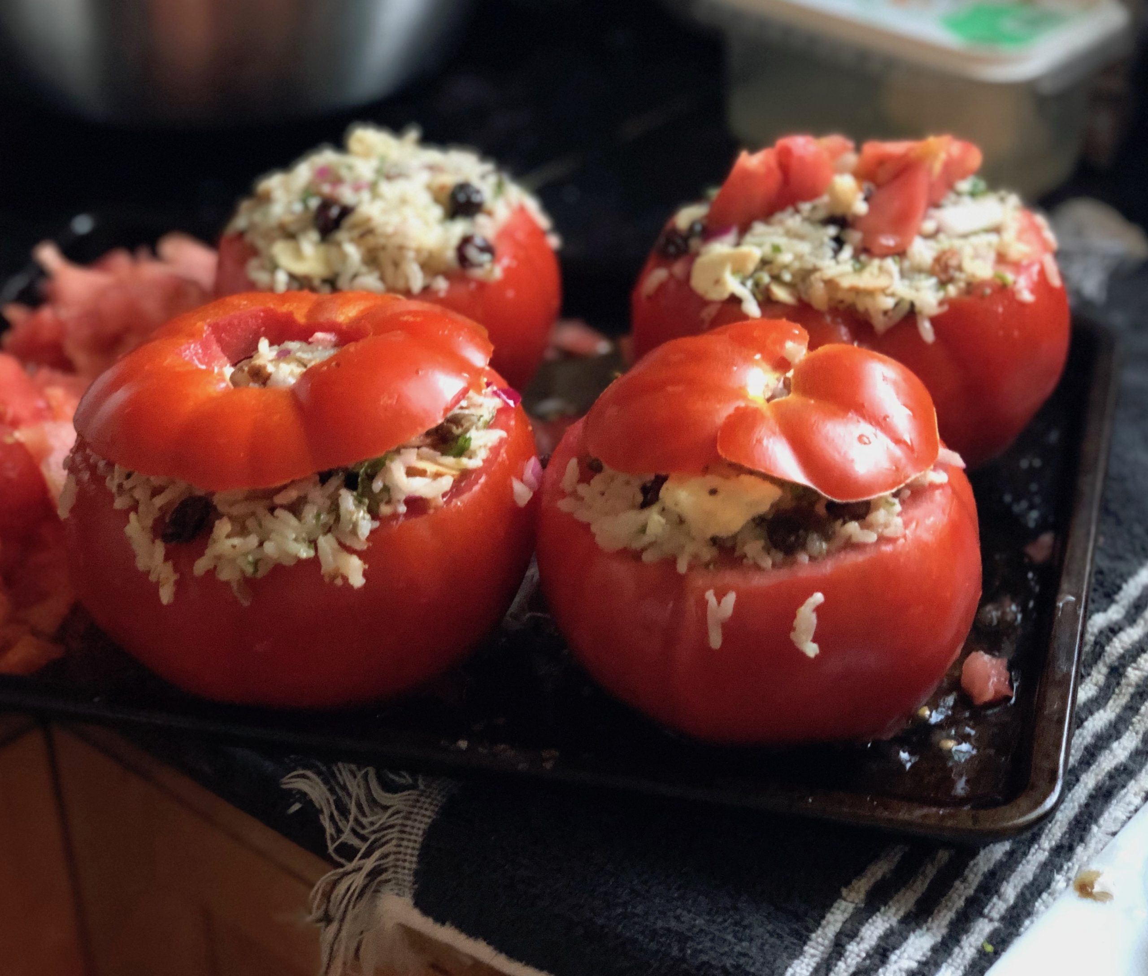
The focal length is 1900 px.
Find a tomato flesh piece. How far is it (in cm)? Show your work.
Position in the image: (896, 211)
Edge pixels: (871, 253), (924, 163)
Size in the image = √((924 - 871)² + (253 - 163)²) = 104 px
Real size ≈ 2.3 cm
Distance = focal length · real size / size in the image = 1900 · 2.3 / 104 = 42.0 cm
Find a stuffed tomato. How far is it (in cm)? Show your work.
Position in the image: (302, 496)
Edge pixels: (68, 531), (536, 461)
Size in the image = √((536 - 68)² + (531 - 461)²) = 473 px
Real size ≈ 9.2 cm
Distance = focal length · real size / size in the image = 1900 · 9.2 / 473 = 37.0 cm
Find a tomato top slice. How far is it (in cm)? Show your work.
Position in the image: (296, 419)
Edge pixels: (76, 426), (489, 350)
Size in the image = √((489 - 76)² + (426 - 350)²) = 420 px
Real size ≈ 8.0 cm
Distance = focal length · real size / size in the image = 1900 · 8.0 / 420 = 36.2 cm
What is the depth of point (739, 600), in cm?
35.3
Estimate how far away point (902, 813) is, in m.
0.356
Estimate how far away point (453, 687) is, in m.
0.396
